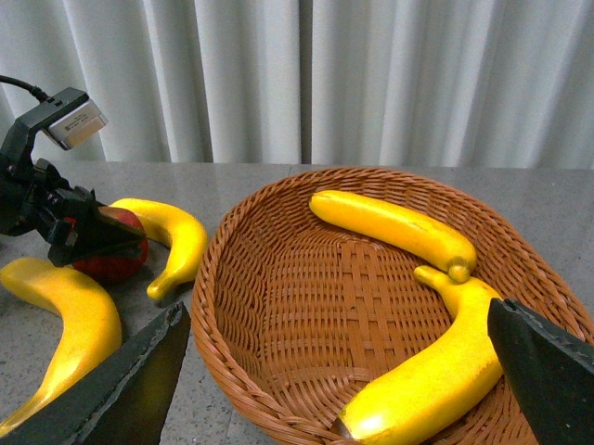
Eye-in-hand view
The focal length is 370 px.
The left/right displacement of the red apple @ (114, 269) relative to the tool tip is 18.1 centimeters left.
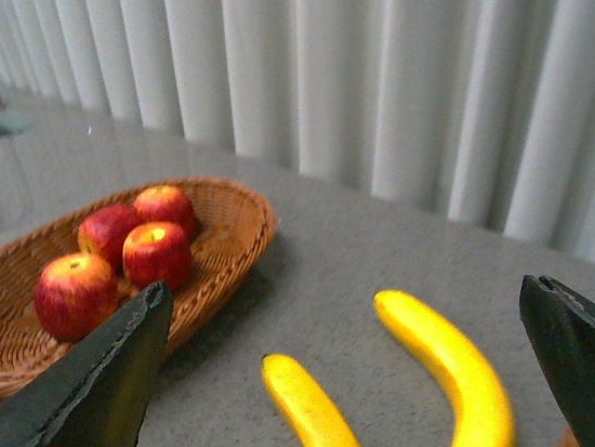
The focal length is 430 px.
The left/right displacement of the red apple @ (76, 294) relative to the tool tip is 20.3 centimeters left.
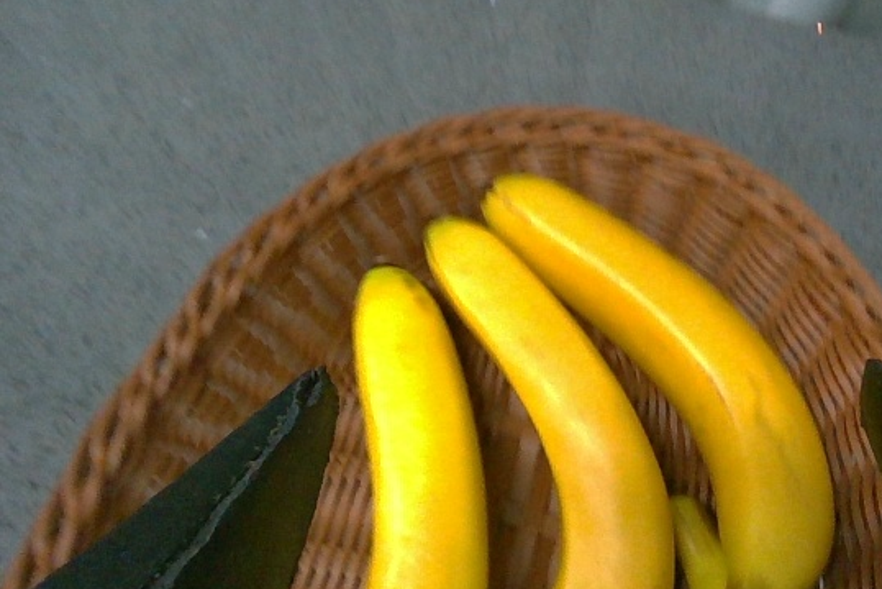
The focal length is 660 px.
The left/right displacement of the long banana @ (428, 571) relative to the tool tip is 3.7 centimeters left.
